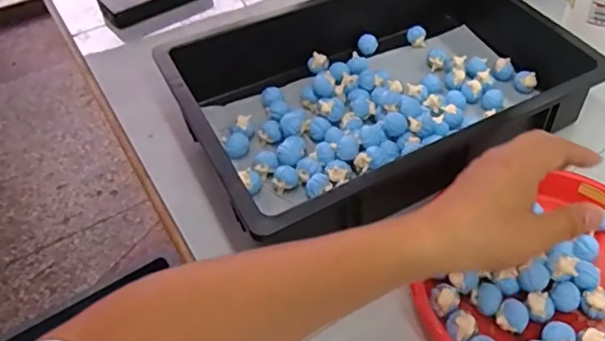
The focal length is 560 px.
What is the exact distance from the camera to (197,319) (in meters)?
0.374

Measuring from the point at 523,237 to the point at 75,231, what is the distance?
1.413 m

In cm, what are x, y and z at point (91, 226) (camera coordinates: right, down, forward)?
(-53.7, 14.2, 156.0)

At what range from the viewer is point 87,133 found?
5.953ft

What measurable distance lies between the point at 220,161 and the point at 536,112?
330 mm

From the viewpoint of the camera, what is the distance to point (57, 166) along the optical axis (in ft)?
5.610

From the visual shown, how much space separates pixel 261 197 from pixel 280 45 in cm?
22.7

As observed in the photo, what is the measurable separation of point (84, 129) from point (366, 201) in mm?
1483

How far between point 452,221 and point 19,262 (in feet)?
4.590

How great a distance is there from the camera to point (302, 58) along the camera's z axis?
2.503ft

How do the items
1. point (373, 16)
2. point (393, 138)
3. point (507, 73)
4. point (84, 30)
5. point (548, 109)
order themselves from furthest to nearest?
point (84, 30) > point (373, 16) > point (507, 73) > point (393, 138) > point (548, 109)

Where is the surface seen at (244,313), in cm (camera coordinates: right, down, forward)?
(-3.6, 9.2, 38.0)

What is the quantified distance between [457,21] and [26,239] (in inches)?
49.32

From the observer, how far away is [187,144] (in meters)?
0.672

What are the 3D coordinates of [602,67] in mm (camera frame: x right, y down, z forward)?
(344, -118, 593)

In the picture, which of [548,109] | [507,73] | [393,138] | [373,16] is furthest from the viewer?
[373,16]

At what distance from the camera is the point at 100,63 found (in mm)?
866

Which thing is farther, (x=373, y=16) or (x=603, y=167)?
(x=373, y=16)

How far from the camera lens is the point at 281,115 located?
663 mm

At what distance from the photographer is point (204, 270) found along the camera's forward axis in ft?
1.264

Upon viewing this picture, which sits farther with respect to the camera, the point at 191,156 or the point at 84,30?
the point at 84,30

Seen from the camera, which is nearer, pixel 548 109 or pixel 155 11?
pixel 548 109

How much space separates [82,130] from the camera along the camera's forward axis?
1.823 meters
